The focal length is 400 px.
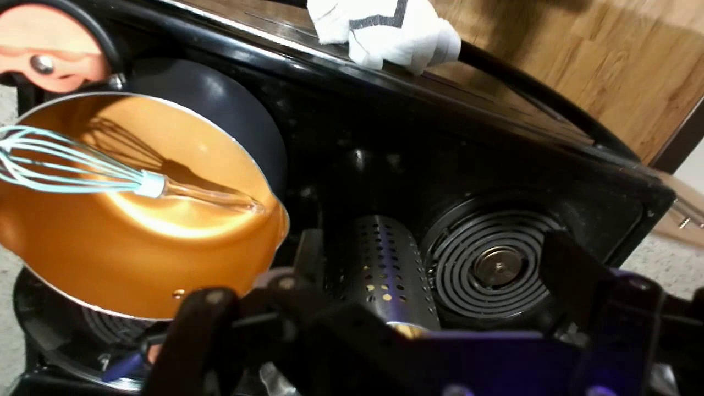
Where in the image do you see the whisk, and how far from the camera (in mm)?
(151, 184), 364 mm

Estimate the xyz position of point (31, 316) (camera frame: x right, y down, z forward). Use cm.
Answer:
(-43.3, 15.7, 54.0)

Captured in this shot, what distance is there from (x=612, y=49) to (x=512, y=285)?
3.766 feet

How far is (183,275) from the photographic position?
0.44 meters

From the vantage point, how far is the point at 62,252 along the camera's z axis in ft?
1.25

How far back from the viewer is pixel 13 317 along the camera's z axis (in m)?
0.61

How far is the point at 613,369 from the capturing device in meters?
0.07

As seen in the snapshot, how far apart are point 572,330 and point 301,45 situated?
0.61 metres

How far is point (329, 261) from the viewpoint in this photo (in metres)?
0.46

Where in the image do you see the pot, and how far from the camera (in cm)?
(220, 258), 45.9 cm

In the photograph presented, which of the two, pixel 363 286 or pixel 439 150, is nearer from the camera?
pixel 363 286

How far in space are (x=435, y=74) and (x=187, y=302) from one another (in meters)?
0.46

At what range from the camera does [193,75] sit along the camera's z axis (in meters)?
0.35

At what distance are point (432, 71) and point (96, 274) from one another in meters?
0.43

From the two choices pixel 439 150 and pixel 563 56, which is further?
pixel 563 56

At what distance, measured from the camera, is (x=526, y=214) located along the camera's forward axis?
0.51m

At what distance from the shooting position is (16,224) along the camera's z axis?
343 mm

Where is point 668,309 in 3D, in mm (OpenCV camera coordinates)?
(86, 30, 111)

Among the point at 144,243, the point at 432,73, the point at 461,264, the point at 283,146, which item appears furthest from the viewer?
the point at 461,264
